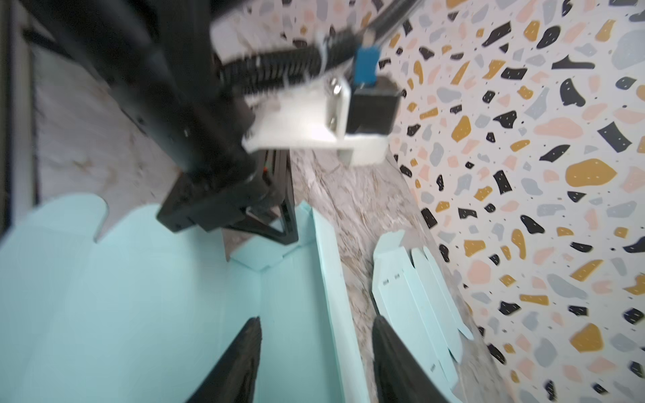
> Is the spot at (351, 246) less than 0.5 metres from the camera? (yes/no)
Yes.
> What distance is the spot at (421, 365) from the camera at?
0.359 metres.
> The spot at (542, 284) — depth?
0.515 metres.
